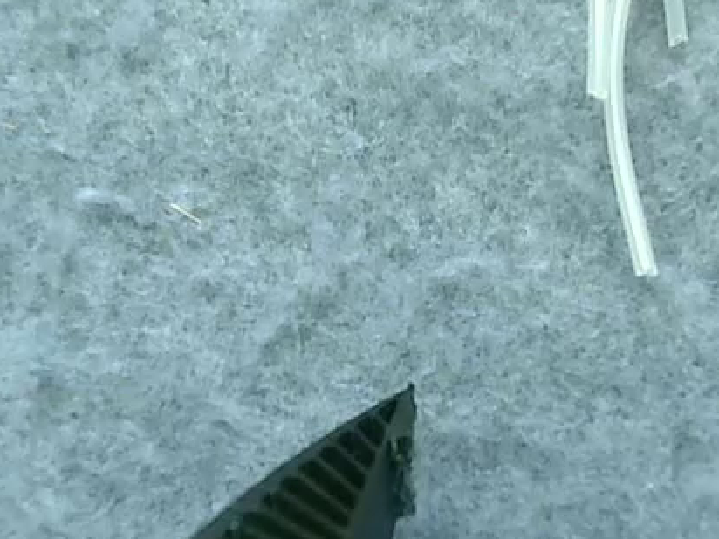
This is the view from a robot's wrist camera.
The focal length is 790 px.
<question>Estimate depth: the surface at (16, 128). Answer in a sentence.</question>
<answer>From the viewpoint of this photo, the surface at (16, 128) is 15.4 centimeters away.</answer>
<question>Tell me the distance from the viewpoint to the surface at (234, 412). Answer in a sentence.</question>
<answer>From where the picture was taken, the surface at (234, 412) is about 14.1 centimeters away.</answer>
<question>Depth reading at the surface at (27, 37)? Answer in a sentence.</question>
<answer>The surface at (27, 37) lies at roughly 15.5 centimeters from the camera.</answer>
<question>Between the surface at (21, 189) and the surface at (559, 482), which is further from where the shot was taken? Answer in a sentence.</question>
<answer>Checking the surface at (559, 482) against the surface at (21, 189), the farther from the camera turns out to be the surface at (21, 189).</answer>
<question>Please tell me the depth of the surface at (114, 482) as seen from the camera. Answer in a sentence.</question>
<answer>The surface at (114, 482) has a depth from the camera of 14.4 centimeters.</answer>
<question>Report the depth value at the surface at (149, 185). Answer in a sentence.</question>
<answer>The surface at (149, 185) lies at roughly 14.7 centimeters from the camera.</answer>
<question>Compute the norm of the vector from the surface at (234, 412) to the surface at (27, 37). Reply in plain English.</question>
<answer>Straight-line distance, the surface at (234, 412) to the surface at (27, 37): 8.0 centimeters.</answer>
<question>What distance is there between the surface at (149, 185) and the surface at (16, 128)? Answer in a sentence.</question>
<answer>Going straight from the surface at (149, 185) to the surface at (16, 128) covers 2.8 centimeters.</answer>
